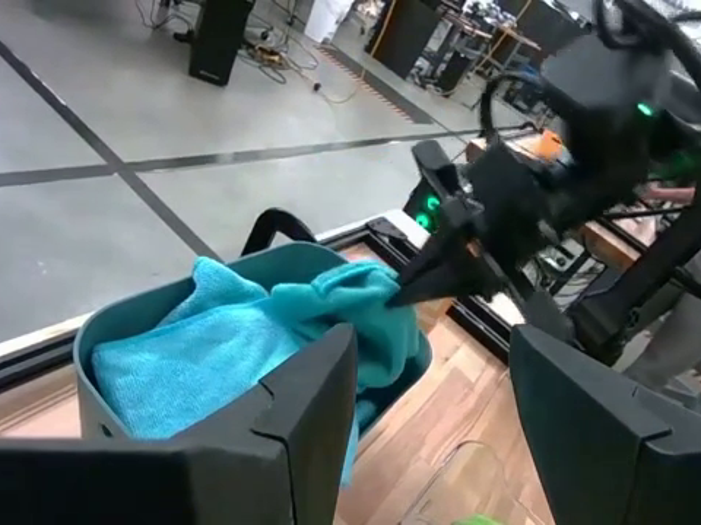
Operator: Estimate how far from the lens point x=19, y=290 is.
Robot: 1.472 metres.
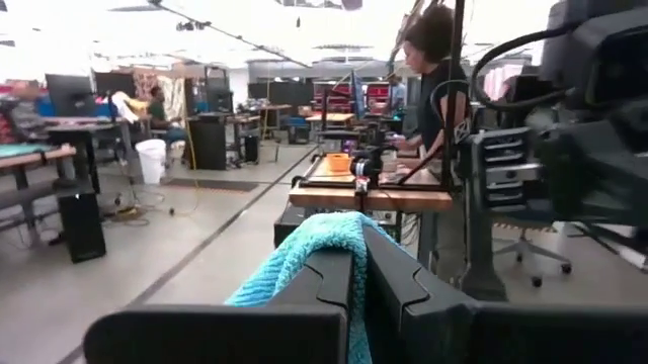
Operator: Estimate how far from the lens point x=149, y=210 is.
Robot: 3.831 metres.
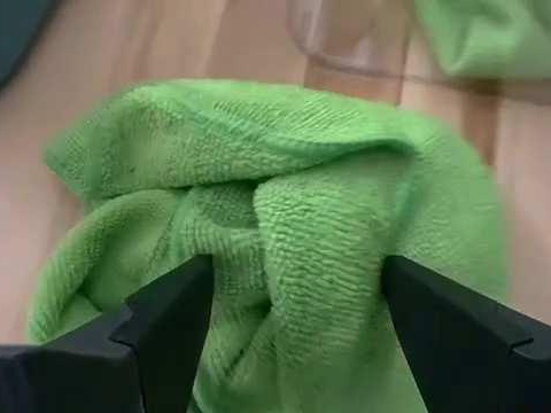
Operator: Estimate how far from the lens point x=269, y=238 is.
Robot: 0.106 metres.
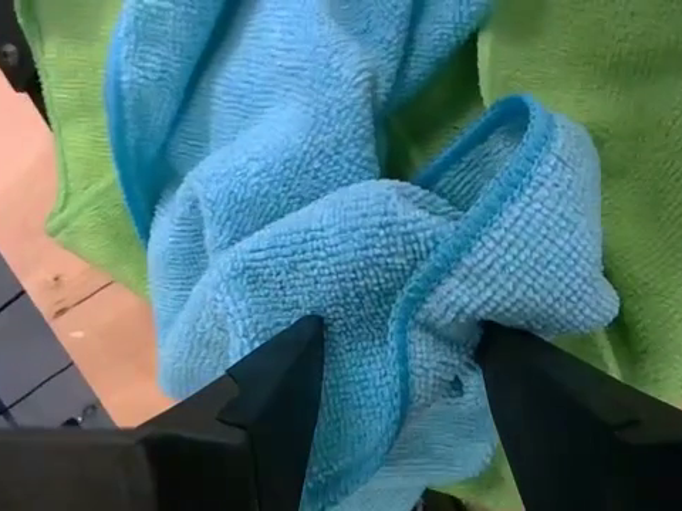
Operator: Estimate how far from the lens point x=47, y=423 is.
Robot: 1.980 metres.
